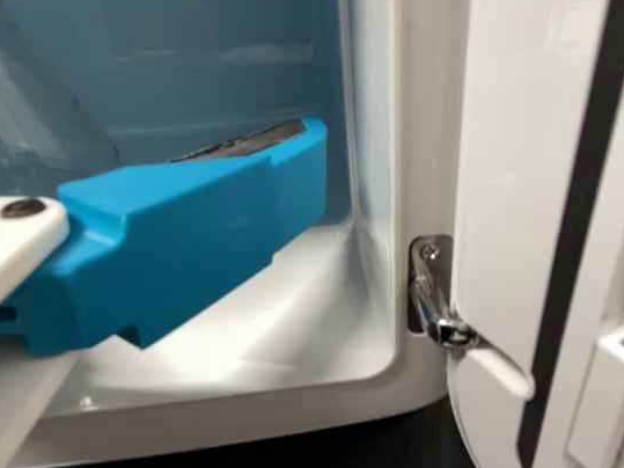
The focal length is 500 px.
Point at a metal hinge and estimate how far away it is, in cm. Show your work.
Position in the image: (443, 326)
Edges: (422, 236), (453, 349)
Apparent size = sqrt((453 - 422)^2 + (349 - 236)^2) = 117 px
Actual size: about 2.9 cm
Distance from the camera = focal length * actual size / apparent size = 500 * 2.9 / 117 = 12.4 cm
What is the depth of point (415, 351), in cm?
15.1
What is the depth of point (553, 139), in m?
0.087
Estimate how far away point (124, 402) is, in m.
0.155
